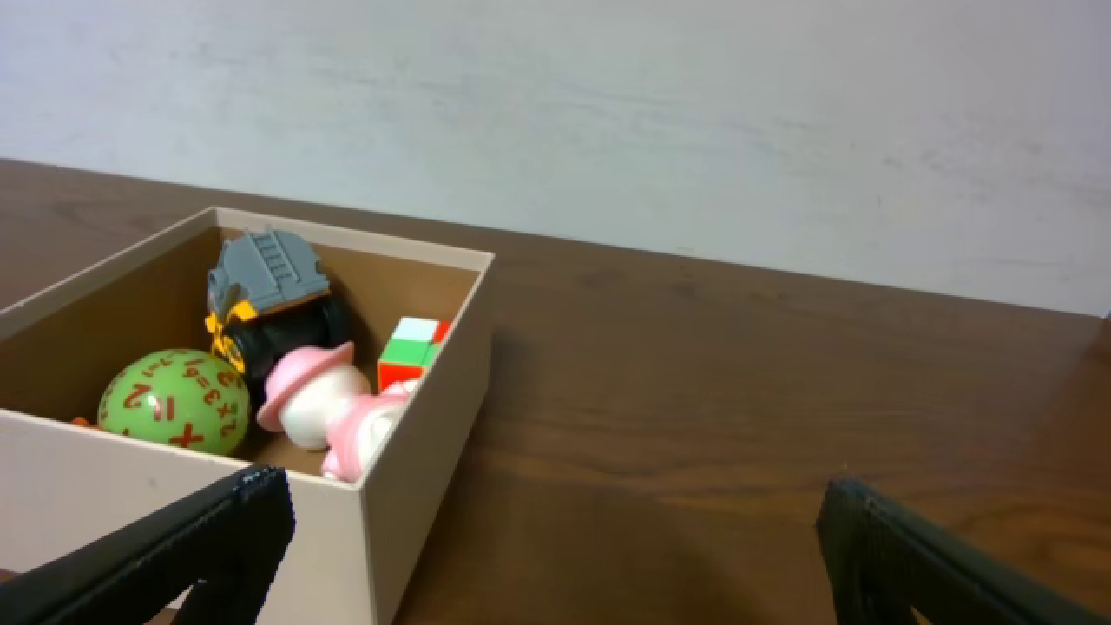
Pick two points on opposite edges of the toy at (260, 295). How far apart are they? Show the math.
Real span ≈ 6.5 cm
Endpoints: (233, 239), (288, 352)
Span in pixels = sqrt((288 - 233)^2 + (352 - 239)^2) = 126 px
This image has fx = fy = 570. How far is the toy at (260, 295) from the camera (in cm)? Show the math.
Depth = focal length * real span / span in pixels = 570 * 6.5 / 126 = 29.4 cm
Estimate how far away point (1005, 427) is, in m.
0.411
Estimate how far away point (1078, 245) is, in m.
0.547
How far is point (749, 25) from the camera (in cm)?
48.2
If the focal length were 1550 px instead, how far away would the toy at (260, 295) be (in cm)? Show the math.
Depth = focal length * real span / span in pixels = 1550 * 6.5 / 126 = 80.0 cm
